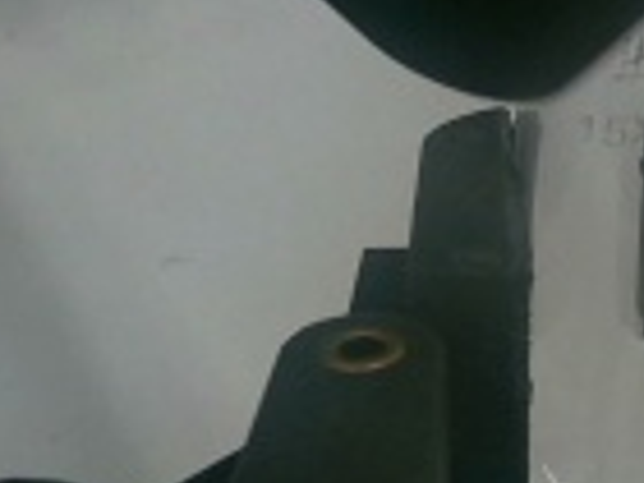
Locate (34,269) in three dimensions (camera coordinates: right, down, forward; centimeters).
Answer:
(-5.8, 0.5, 22.2)

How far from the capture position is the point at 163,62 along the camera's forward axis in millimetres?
256

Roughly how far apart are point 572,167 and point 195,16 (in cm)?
19.9

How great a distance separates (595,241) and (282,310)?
0.453 feet

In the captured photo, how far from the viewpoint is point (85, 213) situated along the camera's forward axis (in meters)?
0.23

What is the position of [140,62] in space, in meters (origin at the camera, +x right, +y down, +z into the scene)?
(-0.043, -0.044, 0.256)

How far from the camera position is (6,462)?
0.20 meters

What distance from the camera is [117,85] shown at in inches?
9.91

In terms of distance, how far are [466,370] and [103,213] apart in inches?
6.49

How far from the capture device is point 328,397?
70 mm

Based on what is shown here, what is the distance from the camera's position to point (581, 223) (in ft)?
0.27

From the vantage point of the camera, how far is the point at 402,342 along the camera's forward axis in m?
0.07

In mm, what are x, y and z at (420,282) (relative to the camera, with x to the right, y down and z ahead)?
(8, 3, 77)

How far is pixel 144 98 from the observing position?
0.25 meters

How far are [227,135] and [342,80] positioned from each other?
3.3cm

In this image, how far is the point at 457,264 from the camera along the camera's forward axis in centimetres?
7.6
